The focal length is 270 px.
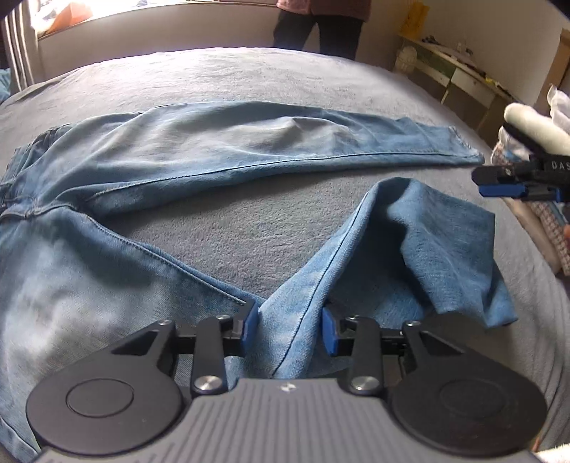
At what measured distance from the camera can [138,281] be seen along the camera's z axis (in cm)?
17.0

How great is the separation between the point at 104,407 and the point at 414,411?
75 millimetres

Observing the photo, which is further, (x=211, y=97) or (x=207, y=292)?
(x=211, y=97)

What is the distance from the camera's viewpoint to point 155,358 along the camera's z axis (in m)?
0.07

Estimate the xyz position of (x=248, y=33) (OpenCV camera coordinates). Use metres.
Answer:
(-0.214, -1.129, 1.092)

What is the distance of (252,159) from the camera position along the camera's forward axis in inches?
11.17

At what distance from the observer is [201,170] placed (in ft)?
0.83

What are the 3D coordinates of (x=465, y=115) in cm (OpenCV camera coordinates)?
(95.8, -68.4, 107.1)

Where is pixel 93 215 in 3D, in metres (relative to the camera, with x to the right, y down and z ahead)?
(-0.177, -0.025, 0.194)

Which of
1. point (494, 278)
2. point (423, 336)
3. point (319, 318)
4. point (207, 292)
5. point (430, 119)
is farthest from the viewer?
point (430, 119)

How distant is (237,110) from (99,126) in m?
0.20

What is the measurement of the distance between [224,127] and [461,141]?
0.54 metres

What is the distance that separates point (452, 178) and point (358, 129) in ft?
0.59

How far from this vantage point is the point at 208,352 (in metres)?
0.08

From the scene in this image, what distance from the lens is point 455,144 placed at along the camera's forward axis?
477 millimetres

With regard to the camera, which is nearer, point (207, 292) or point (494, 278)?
point (207, 292)

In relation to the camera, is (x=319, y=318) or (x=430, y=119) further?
(x=430, y=119)

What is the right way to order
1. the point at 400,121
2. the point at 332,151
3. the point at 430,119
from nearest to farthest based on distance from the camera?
1. the point at 332,151
2. the point at 400,121
3. the point at 430,119

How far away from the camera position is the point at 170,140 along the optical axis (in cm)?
28.5

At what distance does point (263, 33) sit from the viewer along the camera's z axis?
1.11m

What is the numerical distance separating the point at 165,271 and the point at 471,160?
0.57 metres

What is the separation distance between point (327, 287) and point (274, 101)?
1.261ft

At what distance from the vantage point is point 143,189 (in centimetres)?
21.5
